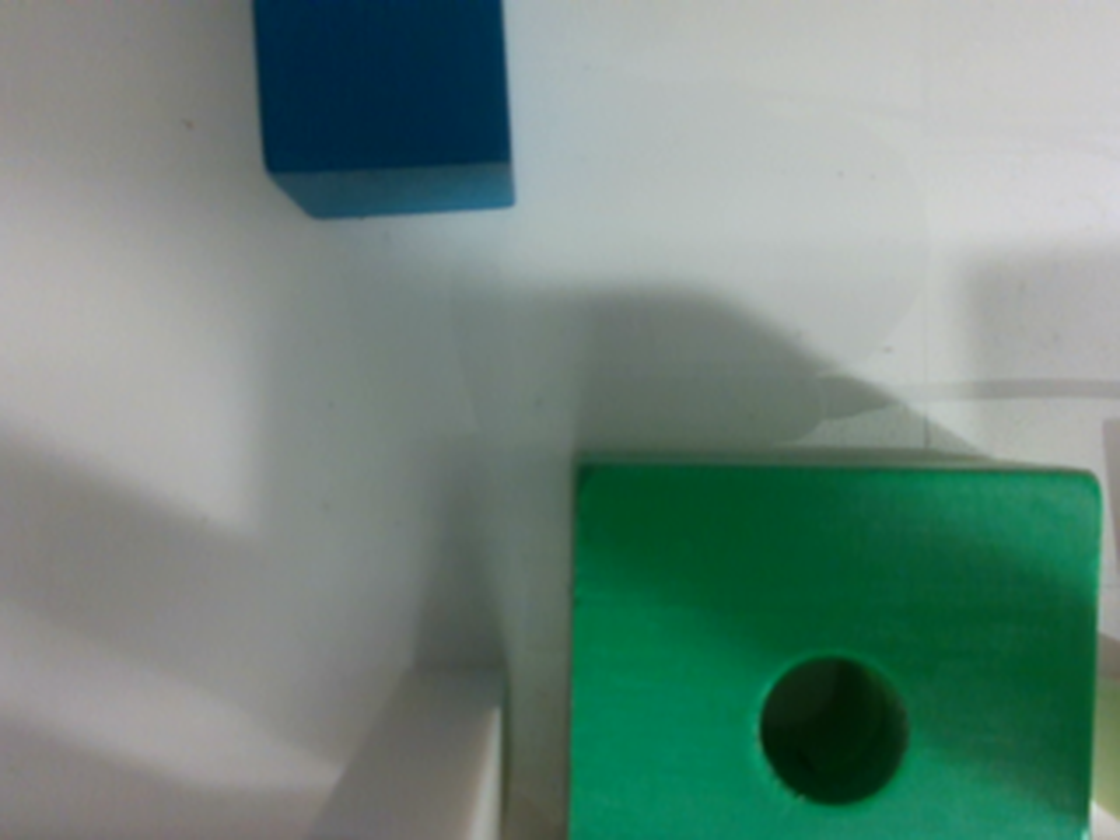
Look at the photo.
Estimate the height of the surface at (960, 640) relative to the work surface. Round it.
Approximately 3 cm
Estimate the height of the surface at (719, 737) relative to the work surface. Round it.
Approximately 3 cm
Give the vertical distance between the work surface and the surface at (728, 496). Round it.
Approximately 3 cm
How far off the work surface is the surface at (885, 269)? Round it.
Approximately 0 cm
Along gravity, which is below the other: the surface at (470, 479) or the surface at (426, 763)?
The surface at (470, 479)
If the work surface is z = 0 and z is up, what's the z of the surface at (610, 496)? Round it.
Approximately 3 cm
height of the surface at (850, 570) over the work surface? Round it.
Approximately 3 cm
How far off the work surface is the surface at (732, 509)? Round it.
Approximately 3 cm
